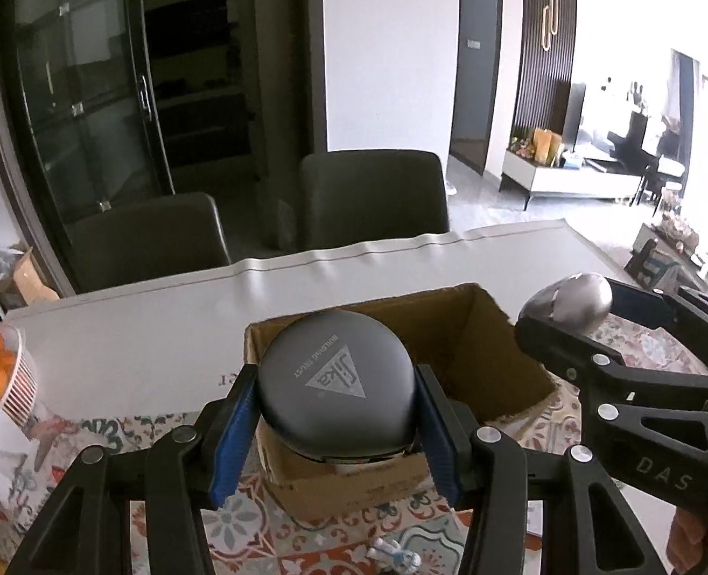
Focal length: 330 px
Distance from pixel (565,398) to pixel (143,182)? Answer in centimetres.

167.9 cm

Find which of pixel (153,344) and pixel (565,398) lies farther from the camera.

pixel (153,344)

how far away is pixel (425,538) from pixel (204,142)
Answer in centimetres.

322.5 cm

Find the depth of pixel (271,138). Answer in centimetres.

142.2 cm

What's the camera's distance to pixel (114,344)? Answer in centimetres.

43.5 cm

Measure the straight-line distance from pixel (114,344) to pixel (153,344). Answer in centimetres.

8.0 cm

Which has the larger depth value, pixel (204,142) or pixel (143,182)?

pixel (204,142)

Does pixel (425,538) fall at a range of less than 62 cm from the camera?

yes

